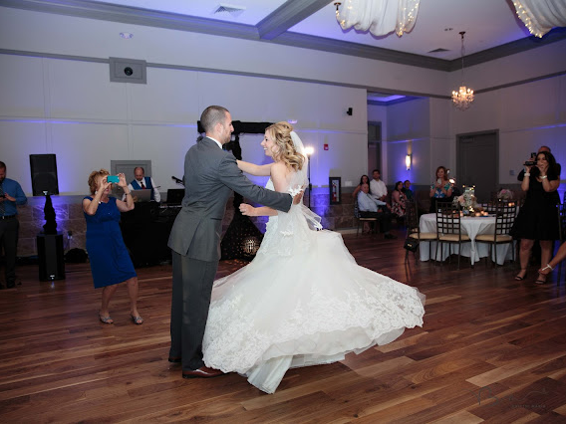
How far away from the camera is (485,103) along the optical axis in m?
12.1

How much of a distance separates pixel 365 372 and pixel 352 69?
30.9 feet

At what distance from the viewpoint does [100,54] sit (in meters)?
8.20

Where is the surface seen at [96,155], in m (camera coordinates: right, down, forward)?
(-3.54, -1.07, 8.31)

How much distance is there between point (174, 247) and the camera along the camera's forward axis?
2.81 meters

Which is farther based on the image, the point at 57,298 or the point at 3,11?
the point at 3,11

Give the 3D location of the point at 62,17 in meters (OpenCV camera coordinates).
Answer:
(-3.95, -3.49, 7.85)

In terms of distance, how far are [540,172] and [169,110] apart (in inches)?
260

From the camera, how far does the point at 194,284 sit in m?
2.83

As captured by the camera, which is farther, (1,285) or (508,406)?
(1,285)

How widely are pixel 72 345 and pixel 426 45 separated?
34.4ft

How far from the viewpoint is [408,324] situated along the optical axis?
295 centimetres

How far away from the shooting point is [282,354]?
2.59 m

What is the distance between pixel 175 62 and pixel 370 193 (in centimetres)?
564

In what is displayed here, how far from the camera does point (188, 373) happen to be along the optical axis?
2.96 meters

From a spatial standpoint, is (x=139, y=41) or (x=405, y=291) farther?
(x=139, y=41)

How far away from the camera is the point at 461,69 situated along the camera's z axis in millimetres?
12527

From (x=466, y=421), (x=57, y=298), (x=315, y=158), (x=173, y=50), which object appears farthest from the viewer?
(x=315, y=158)

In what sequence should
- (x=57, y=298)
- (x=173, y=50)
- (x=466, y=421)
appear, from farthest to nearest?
1. (x=173, y=50)
2. (x=57, y=298)
3. (x=466, y=421)

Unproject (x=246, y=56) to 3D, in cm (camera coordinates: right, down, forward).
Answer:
(-80, -340, 966)

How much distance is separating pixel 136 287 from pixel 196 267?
167cm

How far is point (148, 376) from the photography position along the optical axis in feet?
9.97

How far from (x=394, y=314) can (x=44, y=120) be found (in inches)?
289
